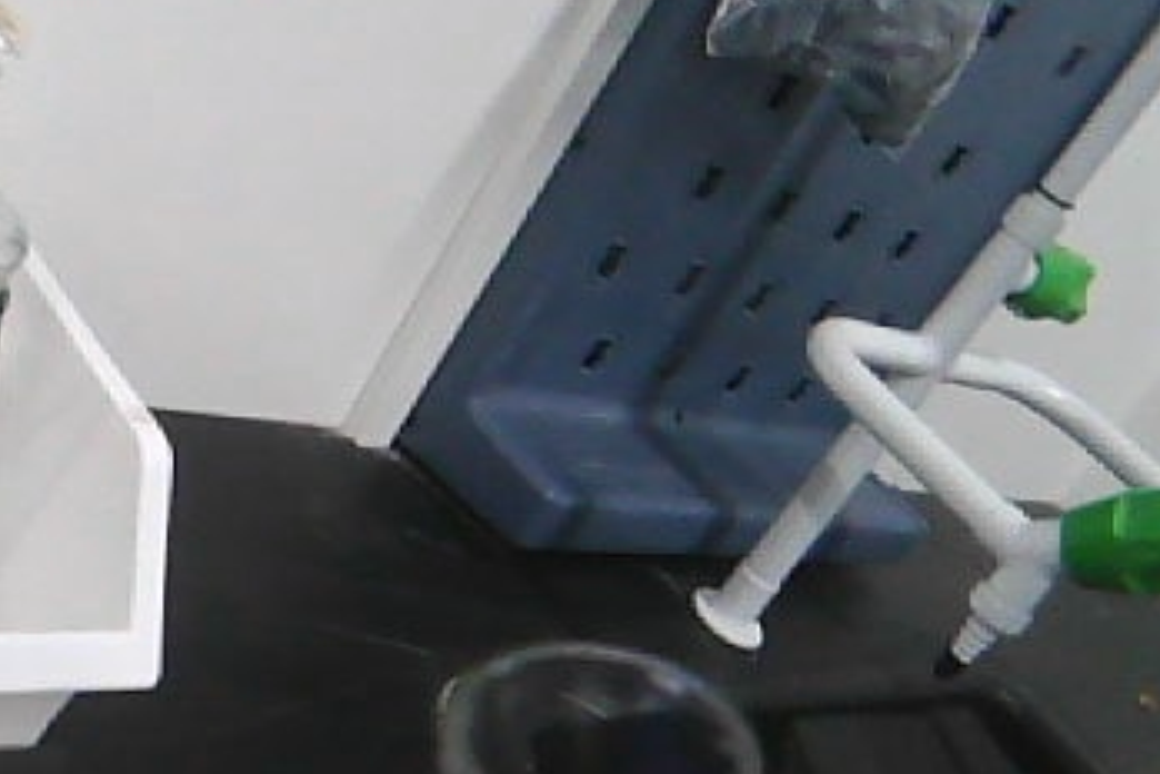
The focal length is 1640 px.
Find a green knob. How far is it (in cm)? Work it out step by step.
Pixel: (1151, 538)
Endpoints: (1143, 488), (1143, 592)
Size in the image = 592 - 488 = 104 px
Physical size ≈ 4.0 cm
Distance from the camera = focal length · physical size / size in the image = 1640 · 4.0 / 104 = 63.1 cm
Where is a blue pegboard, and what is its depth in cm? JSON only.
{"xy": [625, 402], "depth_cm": 96.2}
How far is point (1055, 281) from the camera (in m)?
0.83
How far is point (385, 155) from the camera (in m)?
0.77
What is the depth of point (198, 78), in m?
0.69
